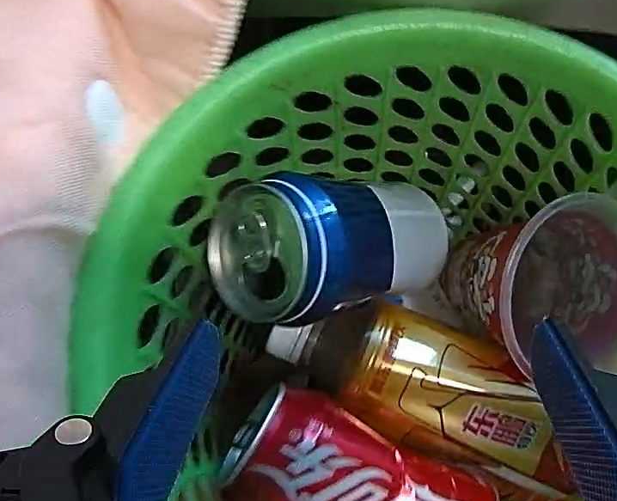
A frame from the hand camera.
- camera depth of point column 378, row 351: 23.3 cm
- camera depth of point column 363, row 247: 20.8 cm
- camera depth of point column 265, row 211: 20.1 cm
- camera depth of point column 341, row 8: 19.7 cm
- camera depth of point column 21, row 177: 14.1 cm
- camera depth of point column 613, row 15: 19.7 cm
